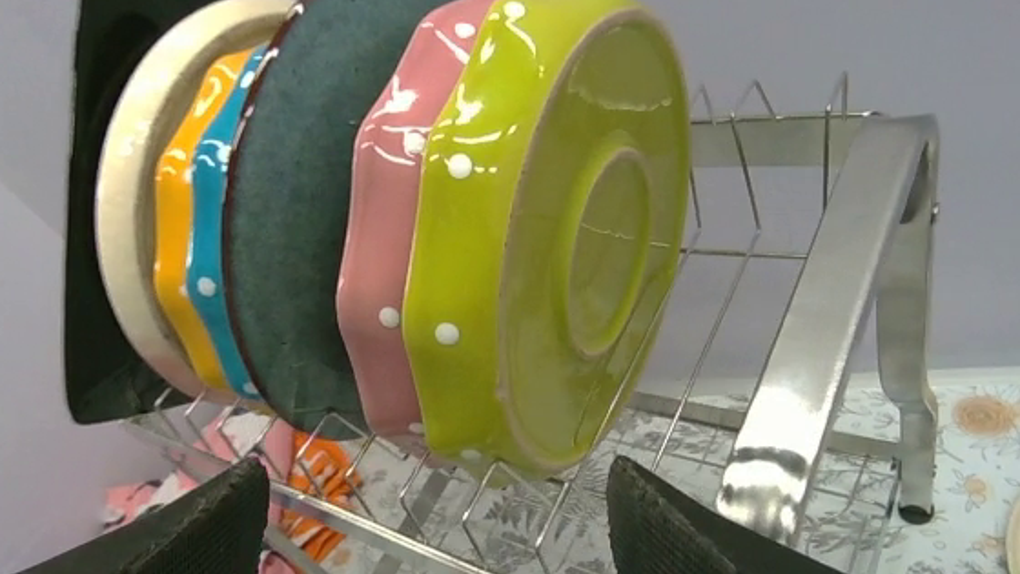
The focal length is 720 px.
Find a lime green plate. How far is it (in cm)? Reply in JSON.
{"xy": [550, 210], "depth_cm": 22.5}
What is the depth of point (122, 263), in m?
0.30
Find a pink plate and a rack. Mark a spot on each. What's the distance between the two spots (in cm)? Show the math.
Pink plate: pixel (390, 210), depth ≈ 21.8 cm
Rack: pixel (805, 374), depth ≈ 18.9 cm
Offset across the image ≈ 12.3 cm
Depth offset = 21.8 - 18.9 = 2.9 cm
Straight-line distance = √(offset across the image² + depth offset²) = √(12.3² + 2.9²) = 12.6 cm
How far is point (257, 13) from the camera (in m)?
0.32
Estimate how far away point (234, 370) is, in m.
0.31
